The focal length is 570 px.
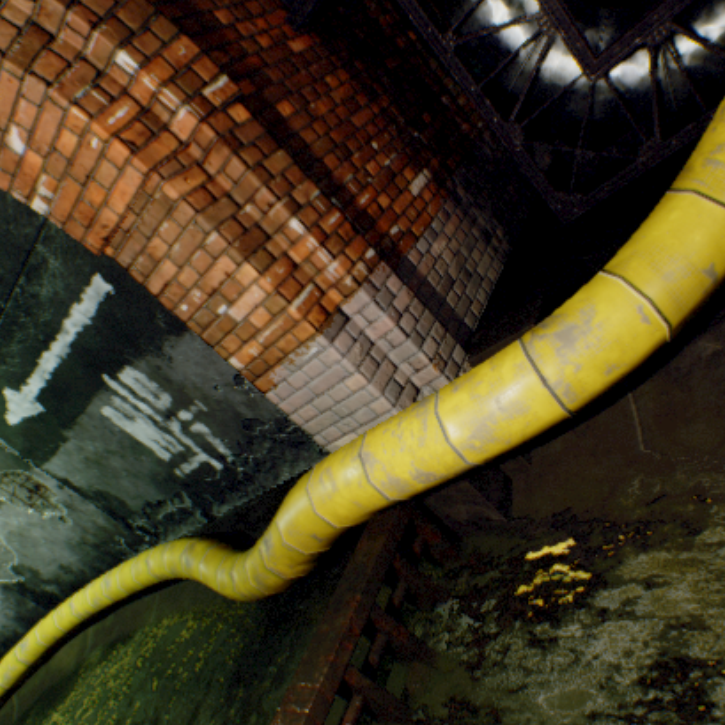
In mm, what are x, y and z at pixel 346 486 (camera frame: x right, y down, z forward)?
(-65, 648, 2920)

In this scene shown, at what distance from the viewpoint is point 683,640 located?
2.02 m

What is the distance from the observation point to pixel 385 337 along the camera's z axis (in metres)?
3.12

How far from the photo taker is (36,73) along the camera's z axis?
2532 mm

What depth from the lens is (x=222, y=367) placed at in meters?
4.50

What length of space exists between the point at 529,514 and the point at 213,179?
2.36 meters

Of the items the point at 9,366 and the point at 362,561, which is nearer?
the point at 362,561

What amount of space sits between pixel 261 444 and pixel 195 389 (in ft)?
2.27

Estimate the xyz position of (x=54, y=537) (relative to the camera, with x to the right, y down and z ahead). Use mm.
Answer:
(-3929, 2316, 7817)

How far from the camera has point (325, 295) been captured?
120 inches

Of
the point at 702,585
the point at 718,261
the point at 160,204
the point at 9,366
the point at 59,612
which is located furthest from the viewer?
the point at 59,612

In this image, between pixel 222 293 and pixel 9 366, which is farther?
pixel 9 366

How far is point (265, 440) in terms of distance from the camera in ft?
16.0

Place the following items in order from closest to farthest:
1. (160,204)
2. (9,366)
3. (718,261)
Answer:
(718,261)
(160,204)
(9,366)

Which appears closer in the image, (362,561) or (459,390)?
(459,390)

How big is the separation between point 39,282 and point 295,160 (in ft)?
8.24

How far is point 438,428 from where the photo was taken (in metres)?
2.54

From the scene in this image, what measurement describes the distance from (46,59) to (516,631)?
3.18m

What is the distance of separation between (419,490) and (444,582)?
0.72 m

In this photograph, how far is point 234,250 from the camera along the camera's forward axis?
110 inches

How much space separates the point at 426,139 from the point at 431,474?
2812 mm

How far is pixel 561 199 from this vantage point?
12.0 ft

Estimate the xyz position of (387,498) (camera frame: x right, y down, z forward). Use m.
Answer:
(0.14, 0.70, 2.83)
